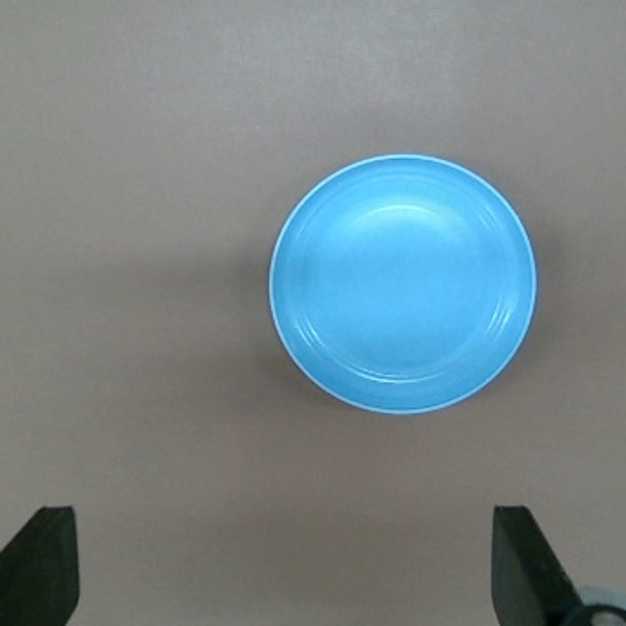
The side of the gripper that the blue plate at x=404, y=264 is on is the right.
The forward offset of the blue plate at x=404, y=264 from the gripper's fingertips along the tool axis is 38 cm.
